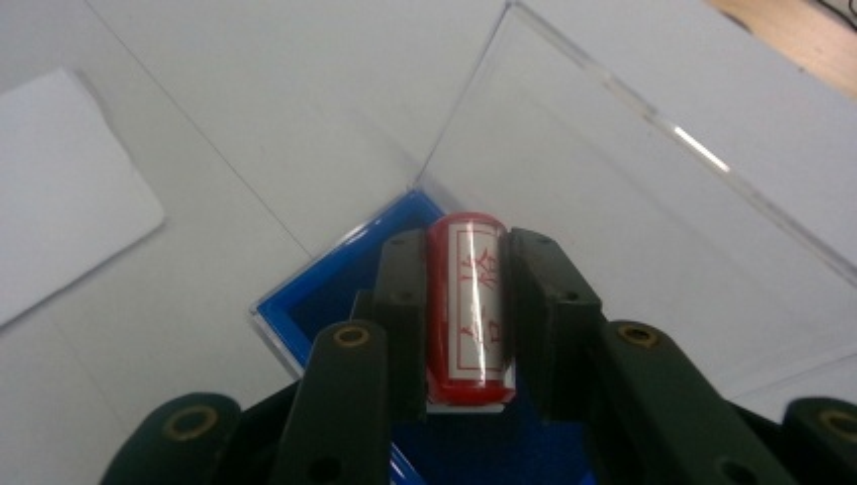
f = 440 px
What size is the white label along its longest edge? 33 millimetres
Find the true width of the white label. 10 millimetres
